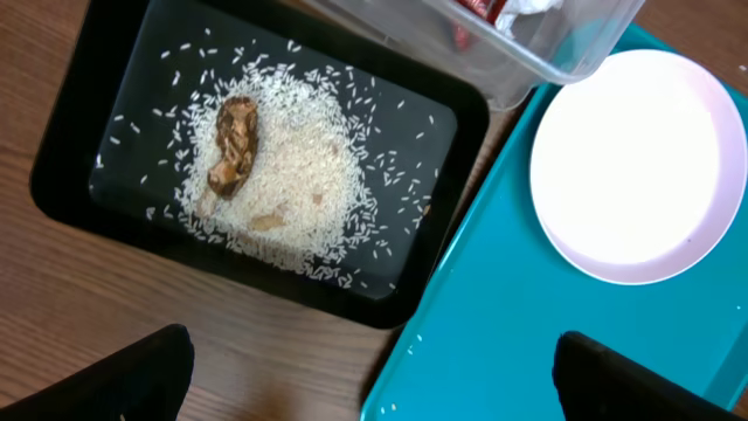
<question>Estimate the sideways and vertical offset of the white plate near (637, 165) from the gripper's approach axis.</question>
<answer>221 millimetres right, then 33 millimetres down.</answer>
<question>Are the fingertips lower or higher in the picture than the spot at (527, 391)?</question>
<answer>Higher.</answer>
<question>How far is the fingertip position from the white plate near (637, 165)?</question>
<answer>322 millimetres.</answer>
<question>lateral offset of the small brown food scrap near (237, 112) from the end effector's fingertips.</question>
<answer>94 millimetres left.</answer>
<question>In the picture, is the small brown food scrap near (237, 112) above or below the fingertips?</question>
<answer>Above.</answer>
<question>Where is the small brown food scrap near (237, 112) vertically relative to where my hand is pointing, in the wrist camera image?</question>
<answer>18 millimetres up.</answer>
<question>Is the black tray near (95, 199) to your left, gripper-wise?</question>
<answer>Yep.</answer>
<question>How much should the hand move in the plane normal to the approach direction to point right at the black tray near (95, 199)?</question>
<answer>209 millimetres left, then 44 millimetres down.</answer>
